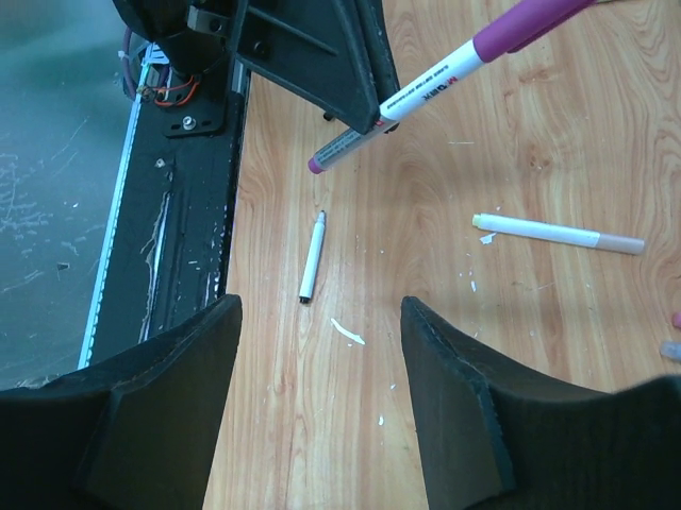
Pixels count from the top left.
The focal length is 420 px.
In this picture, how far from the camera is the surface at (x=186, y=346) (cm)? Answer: 9.6 cm
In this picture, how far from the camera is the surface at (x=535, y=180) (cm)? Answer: 34.5 cm
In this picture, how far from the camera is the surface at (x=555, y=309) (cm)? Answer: 30.9 cm
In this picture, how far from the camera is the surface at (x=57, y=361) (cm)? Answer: 37.7 cm
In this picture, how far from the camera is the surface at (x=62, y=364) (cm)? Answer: 37.5 cm
